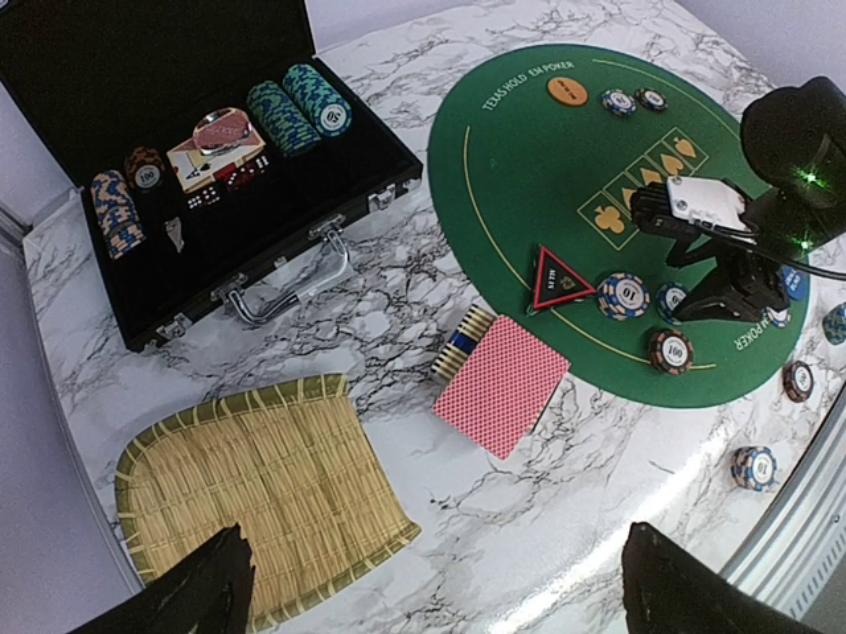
(1) From the wrist camera's view, on which side of the gripper, right or left, could another object sit while sharing the red-backed card deck's side?
Solution: right
(2) From the camera's perspective, if the gripper moves sideways to knock the dark red-edged triangle aside, is the gripper side closest to the dark red-edged triangle its left or right?
Solution: right
(3) Would the horizontal pixel coordinate of the centre be smaller than that of the dark red-edged triangle?
Solution: yes
